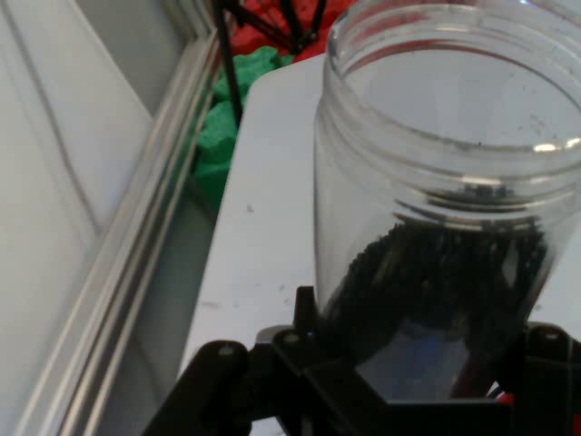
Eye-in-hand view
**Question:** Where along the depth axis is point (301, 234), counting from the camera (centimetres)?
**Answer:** About 55.7 cm

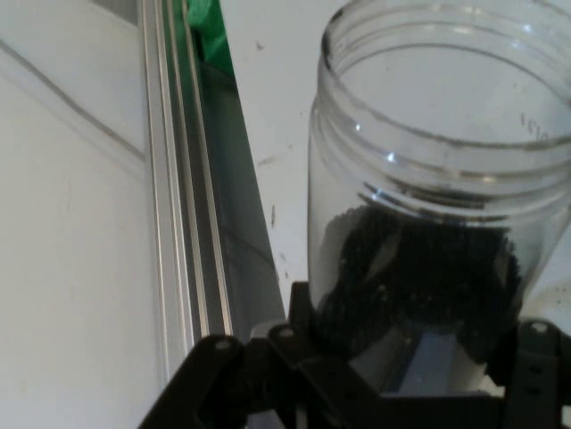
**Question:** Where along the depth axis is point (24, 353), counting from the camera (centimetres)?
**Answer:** About 47.4 cm

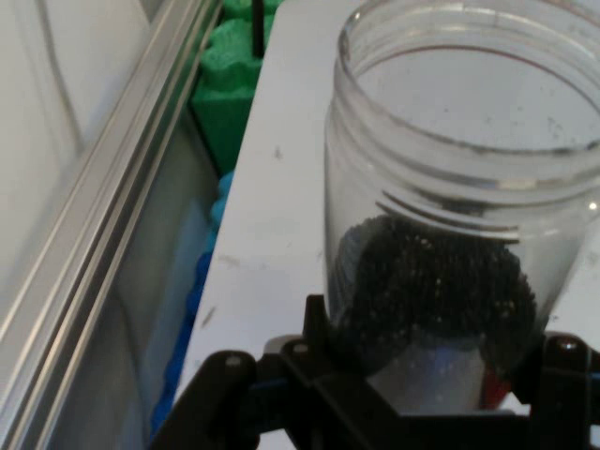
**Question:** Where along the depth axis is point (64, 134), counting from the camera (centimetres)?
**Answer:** About 61.4 cm

